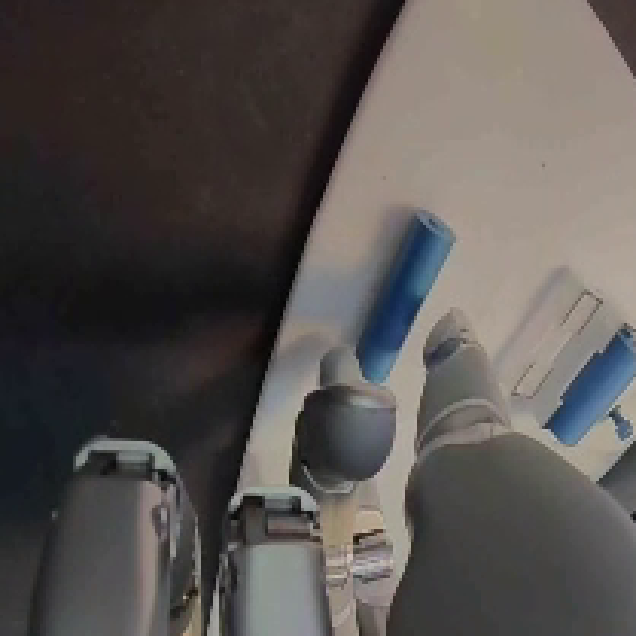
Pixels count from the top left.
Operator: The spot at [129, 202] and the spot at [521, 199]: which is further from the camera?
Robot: It would be the spot at [521, 199].
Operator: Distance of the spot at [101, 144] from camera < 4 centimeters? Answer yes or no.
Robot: No
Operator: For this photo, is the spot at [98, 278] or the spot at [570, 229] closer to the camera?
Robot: The spot at [98, 278] sits closer.
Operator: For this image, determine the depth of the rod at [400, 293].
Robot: Approximately 12.8 centimeters.
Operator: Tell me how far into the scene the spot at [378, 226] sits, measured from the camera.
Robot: The spot at [378, 226] sits about 12.9 centimeters away.
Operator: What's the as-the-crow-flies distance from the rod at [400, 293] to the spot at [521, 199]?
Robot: Somewhere around 5.5 centimeters.
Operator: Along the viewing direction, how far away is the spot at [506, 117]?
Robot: Roughly 11.7 centimeters from the viewpoint.
